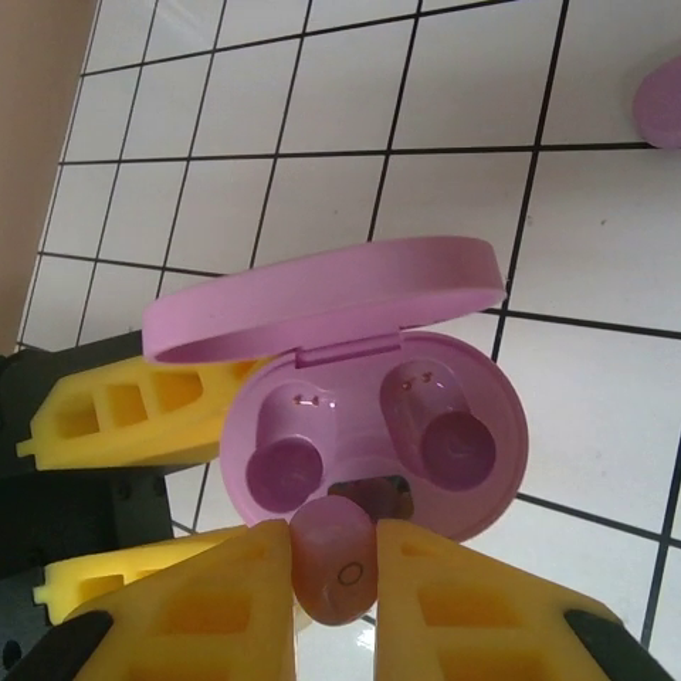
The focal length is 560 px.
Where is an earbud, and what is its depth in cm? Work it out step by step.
Position in the image: (331, 551)
Opposite edges: (330, 495), (338, 624)
Span in the image = √((338 - 330)² + (624 - 495)²) = 129 px
Physical span ≈ 2.0 cm
Depth = focal length × physical span / span in the image = 560 × 2.0 / 129 = 8.7 cm
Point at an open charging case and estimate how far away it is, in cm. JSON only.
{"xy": [505, 419], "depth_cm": 9.9}
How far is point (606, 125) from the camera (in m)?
0.312
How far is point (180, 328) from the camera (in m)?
0.081
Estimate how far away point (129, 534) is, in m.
0.158
